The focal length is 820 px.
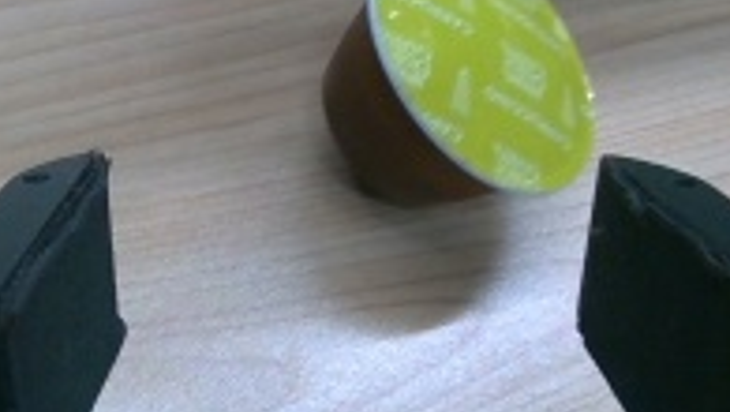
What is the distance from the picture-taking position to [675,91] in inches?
8.00

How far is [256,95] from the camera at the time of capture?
174 mm

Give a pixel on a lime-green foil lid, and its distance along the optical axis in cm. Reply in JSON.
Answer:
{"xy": [462, 73], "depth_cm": 13.8}

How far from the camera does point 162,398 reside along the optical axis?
133 millimetres

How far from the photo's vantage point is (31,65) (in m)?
0.166

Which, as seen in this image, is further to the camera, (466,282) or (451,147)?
(466,282)

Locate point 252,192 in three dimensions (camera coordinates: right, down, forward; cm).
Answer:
(-2.3, -0.3, 16.0)

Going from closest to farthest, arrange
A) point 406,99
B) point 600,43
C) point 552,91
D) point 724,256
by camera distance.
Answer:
point 724,256, point 406,99, point 552,91, point 600,43

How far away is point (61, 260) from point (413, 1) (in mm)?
81

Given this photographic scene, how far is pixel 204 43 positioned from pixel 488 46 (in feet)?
0.221

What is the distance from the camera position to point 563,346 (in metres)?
0.155

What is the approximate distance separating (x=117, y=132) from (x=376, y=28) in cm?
6.1

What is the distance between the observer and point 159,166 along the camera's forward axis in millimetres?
159

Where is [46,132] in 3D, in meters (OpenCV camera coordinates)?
(-0.063, -0.015, 0.157)

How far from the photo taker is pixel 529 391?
0.148 metres

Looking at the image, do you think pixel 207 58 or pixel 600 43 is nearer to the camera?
pixel 207 58

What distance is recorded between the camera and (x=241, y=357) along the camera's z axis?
0.140m

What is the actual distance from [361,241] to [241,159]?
30 millimetres
